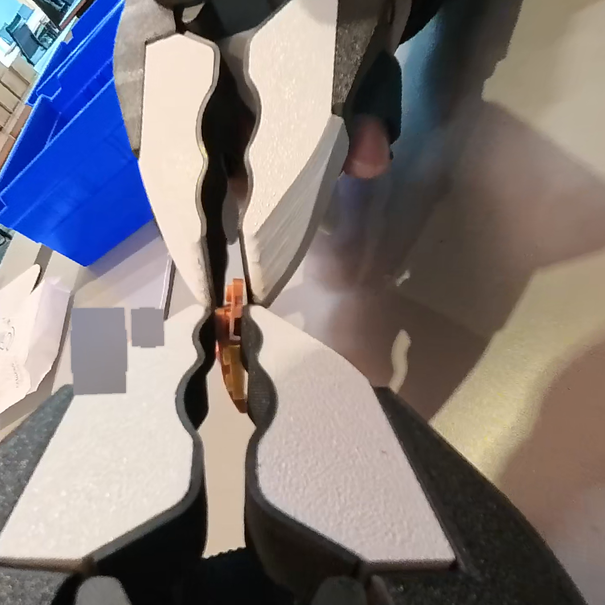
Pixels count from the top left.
Depth of pixel x=269, y=216 minus depth of pixel x=32, y=534?

7.6 centimeters farther.

Range to pixel x=457, y=158?

Around 24.0 centimeters.

What's the 3D distance pixel x=199, y=418 to pixel x=457, y=158?

Roughly 19.1 centimeters in a straight line.

